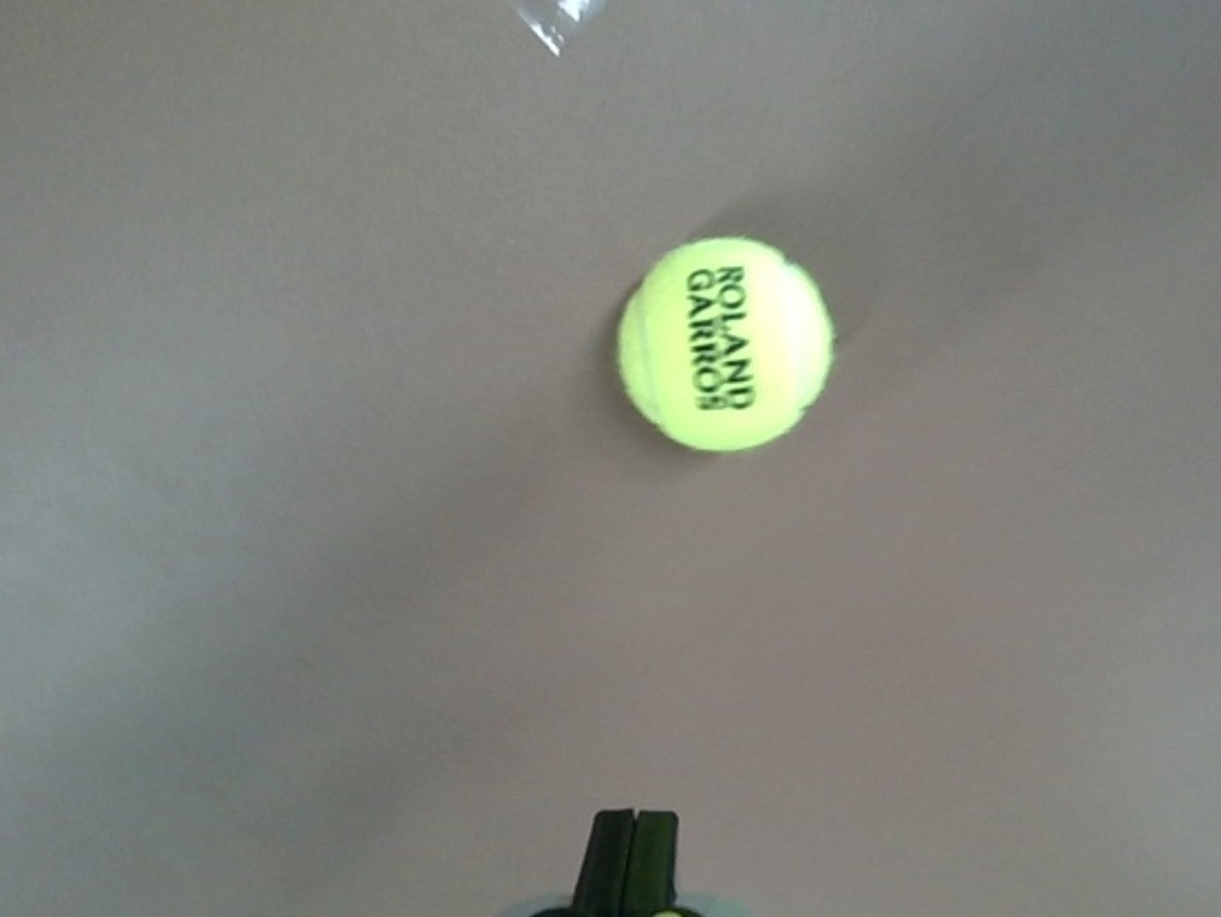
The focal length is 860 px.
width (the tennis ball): 6.4 centimetres
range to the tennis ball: 25.2 centimetres
